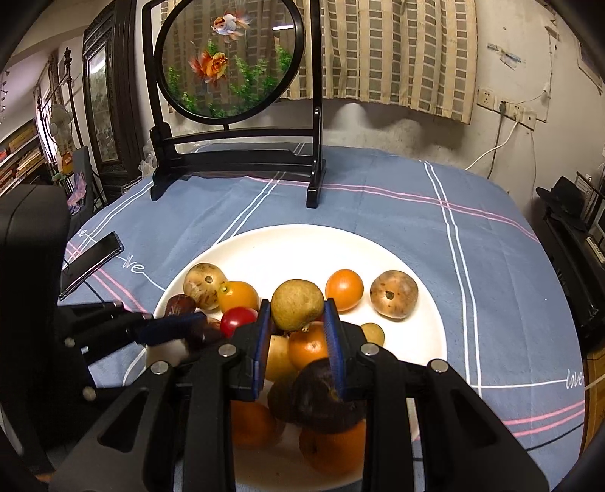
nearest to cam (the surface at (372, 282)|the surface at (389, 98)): The surface at (372, 282)
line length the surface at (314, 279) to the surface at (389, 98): 80.8 cm
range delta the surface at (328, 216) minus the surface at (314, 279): 9.6 cm
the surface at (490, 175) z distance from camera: 72.4 cm
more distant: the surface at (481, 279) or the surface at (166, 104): The surface at (166, 104)
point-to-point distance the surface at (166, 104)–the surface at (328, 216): 135.4 cm
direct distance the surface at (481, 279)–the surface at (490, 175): 87.8 cm
